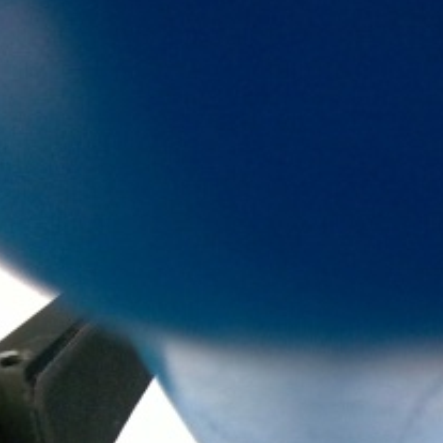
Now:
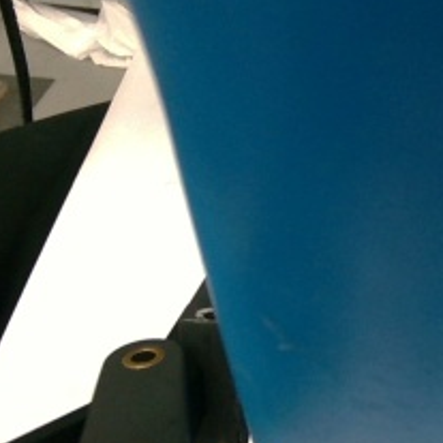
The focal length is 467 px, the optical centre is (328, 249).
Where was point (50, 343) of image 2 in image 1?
out of view
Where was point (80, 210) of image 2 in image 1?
out of view
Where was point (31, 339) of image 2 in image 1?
out of view
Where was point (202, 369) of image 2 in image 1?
on the gripper
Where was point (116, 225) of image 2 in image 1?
out of view
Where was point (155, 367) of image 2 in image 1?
on the gripper
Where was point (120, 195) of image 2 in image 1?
out of view
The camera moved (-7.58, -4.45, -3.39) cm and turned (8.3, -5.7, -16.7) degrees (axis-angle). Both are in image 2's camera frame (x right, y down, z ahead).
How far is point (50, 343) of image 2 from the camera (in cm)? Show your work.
In image 1: out of view, so can't triangulate
Depth by eye ≈ 22.4 cm
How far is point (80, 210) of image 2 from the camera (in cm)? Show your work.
In image 1: out of view, so can't triangulate
Depth by eye ≈ 28.5 cm
